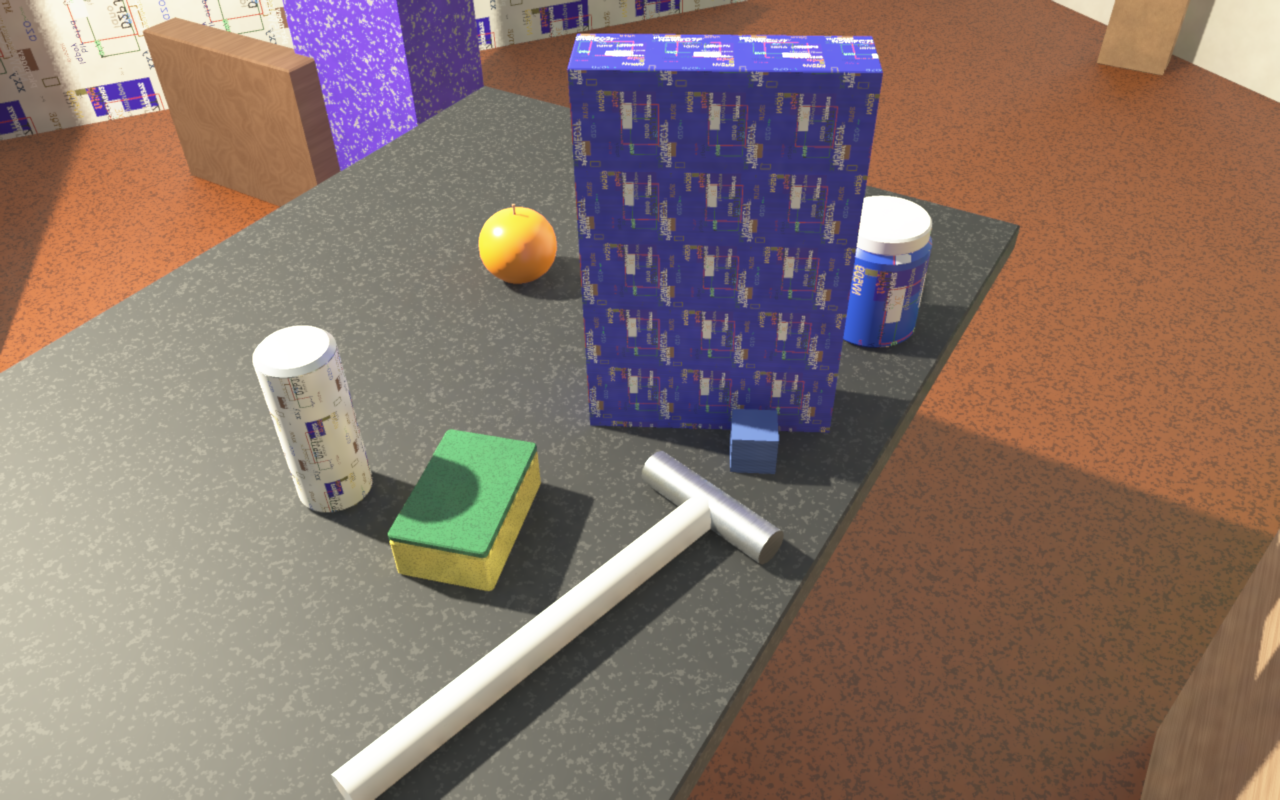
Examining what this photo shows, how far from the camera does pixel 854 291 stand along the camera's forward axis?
82.3cm

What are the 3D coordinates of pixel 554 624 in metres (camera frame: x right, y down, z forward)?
(-0.053, 0.138, 0.616)

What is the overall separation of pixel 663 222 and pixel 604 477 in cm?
19.8

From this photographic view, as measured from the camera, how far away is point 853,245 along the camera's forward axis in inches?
26.23

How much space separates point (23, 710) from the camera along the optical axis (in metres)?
0.604

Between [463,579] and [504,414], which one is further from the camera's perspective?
[504,414]

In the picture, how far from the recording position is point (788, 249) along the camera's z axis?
67.1 cm

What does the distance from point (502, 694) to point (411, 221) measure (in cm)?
58.0

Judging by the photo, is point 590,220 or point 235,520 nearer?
point 590,220

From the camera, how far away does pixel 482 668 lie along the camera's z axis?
59.2cm

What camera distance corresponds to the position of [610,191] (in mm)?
651

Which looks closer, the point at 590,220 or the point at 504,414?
the point at 590,220

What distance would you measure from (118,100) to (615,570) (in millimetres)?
2682

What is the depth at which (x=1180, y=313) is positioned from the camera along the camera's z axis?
2014mm

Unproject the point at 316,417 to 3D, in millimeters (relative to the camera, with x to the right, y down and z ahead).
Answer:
(-213, 12, 660)

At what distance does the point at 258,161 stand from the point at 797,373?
76.44 inches

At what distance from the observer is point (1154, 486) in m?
1.655

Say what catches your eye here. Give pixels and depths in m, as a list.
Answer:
- cube [754, 441]: 0.725 m
- sponge [466, 510]: 0.668 m
